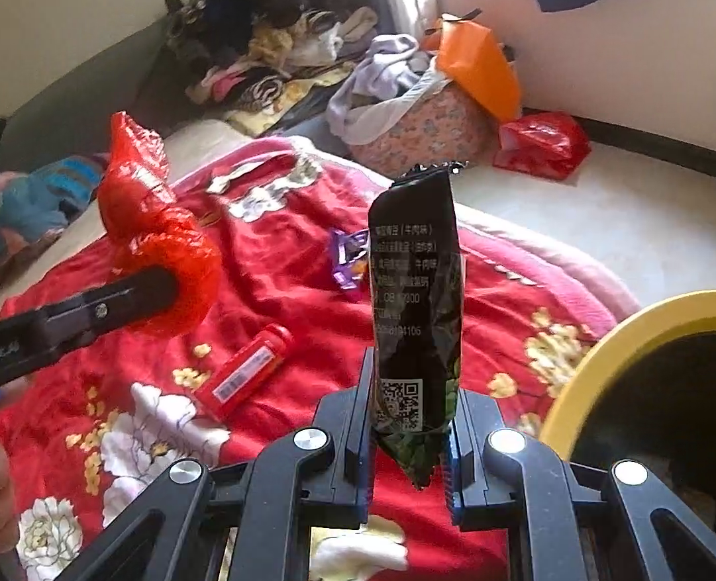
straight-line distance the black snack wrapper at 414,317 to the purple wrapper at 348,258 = 28 cm
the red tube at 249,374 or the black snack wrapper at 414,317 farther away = The red tube
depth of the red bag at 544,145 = 127 cm
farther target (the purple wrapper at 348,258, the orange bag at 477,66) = The orange bag
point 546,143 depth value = 126 cm
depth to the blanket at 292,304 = 36 cm
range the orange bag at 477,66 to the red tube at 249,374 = 140 cm
